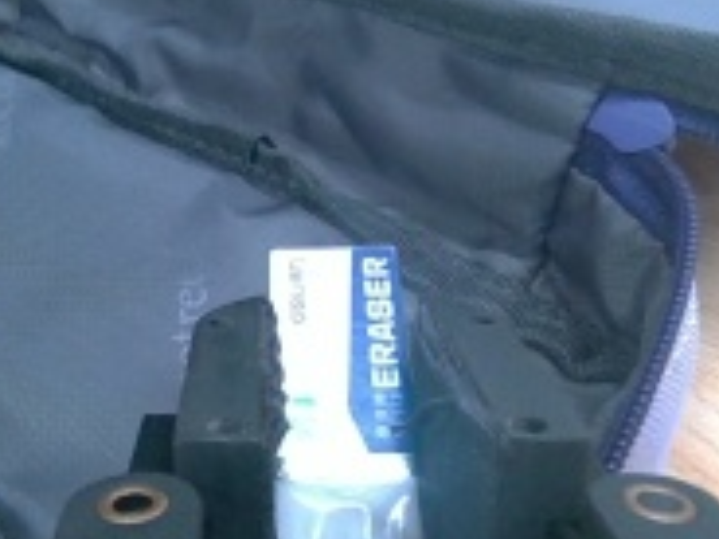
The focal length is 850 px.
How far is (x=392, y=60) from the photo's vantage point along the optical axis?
0.560 ft

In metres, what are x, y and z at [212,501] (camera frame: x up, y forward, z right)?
(-0.020, 0.073, -0.013)

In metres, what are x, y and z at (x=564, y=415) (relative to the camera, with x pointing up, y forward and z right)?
(-0.013, 0.076, 0.018)

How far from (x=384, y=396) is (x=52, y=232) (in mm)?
105

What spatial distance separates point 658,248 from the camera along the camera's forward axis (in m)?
0.14

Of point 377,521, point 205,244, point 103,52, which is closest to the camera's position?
point 377,521

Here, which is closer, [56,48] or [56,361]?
[56,361]

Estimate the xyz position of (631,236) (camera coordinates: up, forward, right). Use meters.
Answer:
(0.005, 0.141, 0.043)

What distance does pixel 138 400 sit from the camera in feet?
0.48

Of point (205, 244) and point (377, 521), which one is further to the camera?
point (205, 244)

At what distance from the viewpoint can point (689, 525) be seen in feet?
0.23

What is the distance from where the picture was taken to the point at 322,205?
173 millimetres

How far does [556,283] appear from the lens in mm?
162

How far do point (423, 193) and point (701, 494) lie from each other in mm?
107

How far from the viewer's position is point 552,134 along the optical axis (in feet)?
0.50

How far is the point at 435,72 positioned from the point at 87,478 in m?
0.10

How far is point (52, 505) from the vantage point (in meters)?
0.13

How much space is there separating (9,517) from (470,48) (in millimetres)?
114

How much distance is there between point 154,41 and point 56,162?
0.04 metres

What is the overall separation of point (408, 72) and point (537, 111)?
0.093 feet

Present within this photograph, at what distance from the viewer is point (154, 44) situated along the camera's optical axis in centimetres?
20.0

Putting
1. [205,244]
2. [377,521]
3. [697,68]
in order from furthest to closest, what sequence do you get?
1. [205,244]
2. [697,68]
3. [377,521]

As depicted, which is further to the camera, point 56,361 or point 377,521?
point 56,361
